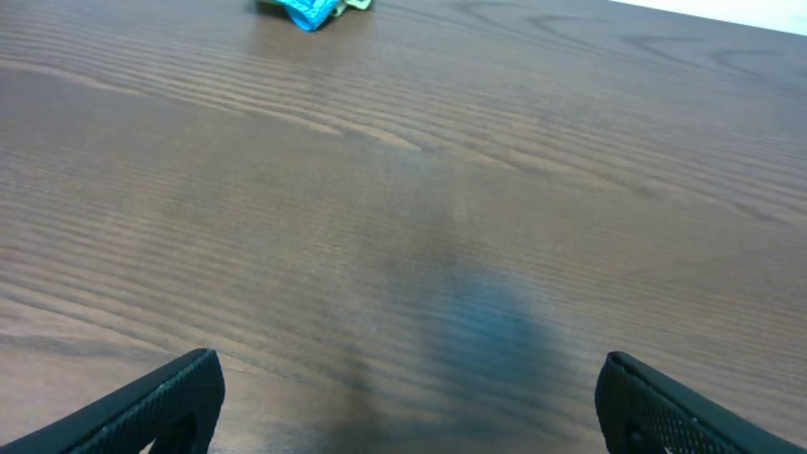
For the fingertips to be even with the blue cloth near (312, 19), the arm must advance 34.9 cm.
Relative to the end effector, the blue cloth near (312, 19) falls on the left.
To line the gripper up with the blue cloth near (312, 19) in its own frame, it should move 8.7 cm left and 8.0 cm up.
